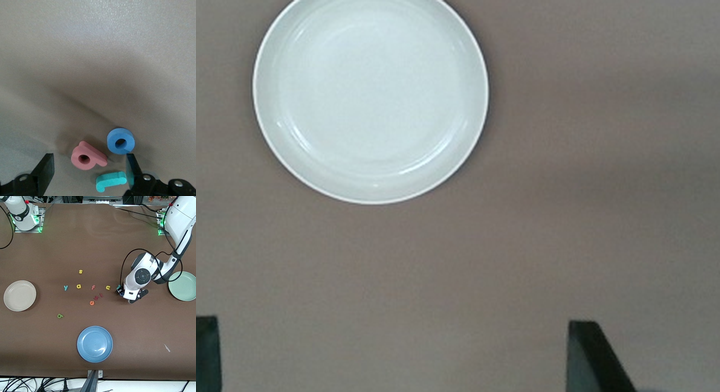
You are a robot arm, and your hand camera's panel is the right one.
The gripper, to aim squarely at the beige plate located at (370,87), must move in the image up.
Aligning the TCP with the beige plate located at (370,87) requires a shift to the left.
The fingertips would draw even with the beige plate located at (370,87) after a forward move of 362 millimeters.
